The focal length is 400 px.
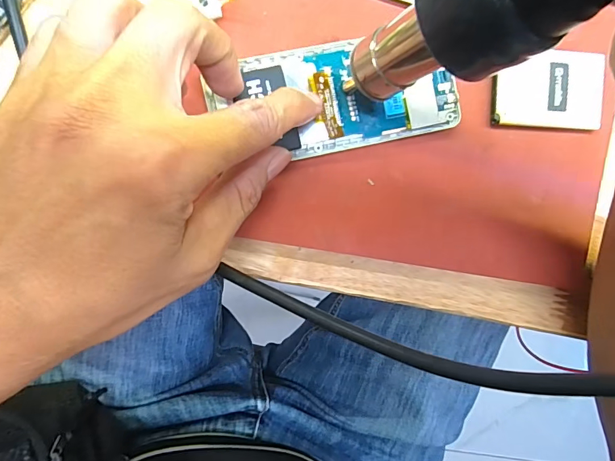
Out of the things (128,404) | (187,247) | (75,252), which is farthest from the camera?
(128,404)

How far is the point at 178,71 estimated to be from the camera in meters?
0.135

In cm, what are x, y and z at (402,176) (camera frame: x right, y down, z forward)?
(4.9, -2.8, 20.4)

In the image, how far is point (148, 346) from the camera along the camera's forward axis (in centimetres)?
34.6

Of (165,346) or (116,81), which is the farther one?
(165,346)

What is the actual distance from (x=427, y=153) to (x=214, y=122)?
0.117 m

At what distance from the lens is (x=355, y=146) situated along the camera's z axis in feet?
0.650

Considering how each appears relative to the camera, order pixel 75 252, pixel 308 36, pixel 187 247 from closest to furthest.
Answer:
pixel 75 252 → pixel 187 247 → pixel 308 36

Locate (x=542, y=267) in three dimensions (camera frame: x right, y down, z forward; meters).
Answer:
(0.132, 0.020, 0.219)

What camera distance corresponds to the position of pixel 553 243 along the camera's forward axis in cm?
21.5

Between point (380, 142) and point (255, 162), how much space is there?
6.9cm

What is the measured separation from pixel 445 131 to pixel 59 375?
335 mm

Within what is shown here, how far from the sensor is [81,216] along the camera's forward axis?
116 millimetres

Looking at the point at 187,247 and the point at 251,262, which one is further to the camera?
the point at 251,262

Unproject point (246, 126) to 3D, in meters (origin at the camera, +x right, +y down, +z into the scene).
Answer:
(-0.021, -0.036, 0.138)

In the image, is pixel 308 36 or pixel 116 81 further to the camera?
pixel 308 36

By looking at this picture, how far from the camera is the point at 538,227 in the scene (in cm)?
21.5

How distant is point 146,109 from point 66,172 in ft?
0.095

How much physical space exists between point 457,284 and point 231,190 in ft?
0.451

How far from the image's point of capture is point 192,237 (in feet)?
0.479

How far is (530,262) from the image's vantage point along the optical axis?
21.9cm

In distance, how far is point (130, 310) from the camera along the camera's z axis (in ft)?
0.454

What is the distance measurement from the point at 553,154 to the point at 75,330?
232mm
